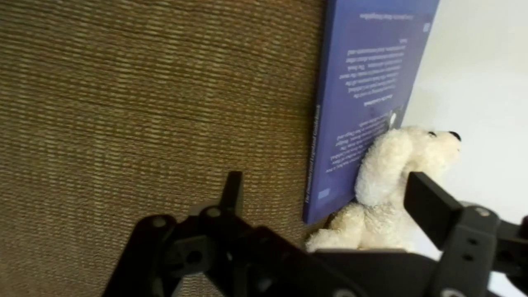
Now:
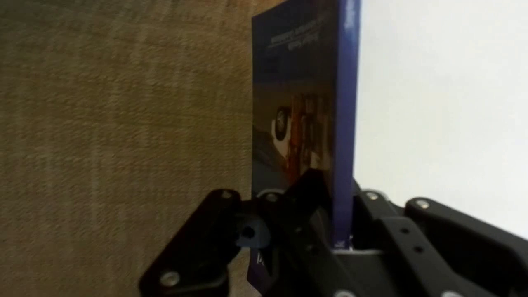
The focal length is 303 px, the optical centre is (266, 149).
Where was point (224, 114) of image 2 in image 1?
[259, 110]
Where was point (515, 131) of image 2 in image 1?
out of view
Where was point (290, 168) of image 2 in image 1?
moved
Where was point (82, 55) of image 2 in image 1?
[88, 24]
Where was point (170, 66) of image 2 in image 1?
[191, 41]
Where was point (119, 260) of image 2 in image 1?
hidden
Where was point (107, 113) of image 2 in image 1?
[113, 98]
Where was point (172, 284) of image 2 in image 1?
on the gripper
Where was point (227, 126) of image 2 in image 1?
[261, 127]
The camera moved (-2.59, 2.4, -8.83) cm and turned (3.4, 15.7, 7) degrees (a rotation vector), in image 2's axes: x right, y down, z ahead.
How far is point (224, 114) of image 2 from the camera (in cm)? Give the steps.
Same point in image 1: (259, 110)
Lens distortion: small
With the camera's turn undone = (259, 110) rotated by (-3.4, -15.7, -7) degrees = (170, 133)
Shift in x = 170 - 224 = -54 px
Pixels from centre = 170 - 266 = -96 px
Depth = (focal length * move right - pixels from centre * move ahead) / shift = (303 * (-2.59) - (-96) * (-8.83)) / (-54) = (-784.77 - 847.68) / (-54) = -1632.45 / (-54) = 30.2 cm
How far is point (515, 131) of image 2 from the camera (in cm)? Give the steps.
Same point in image 1: out of view, so can't triangulate
Depth by eye ≈ 38.4 cm
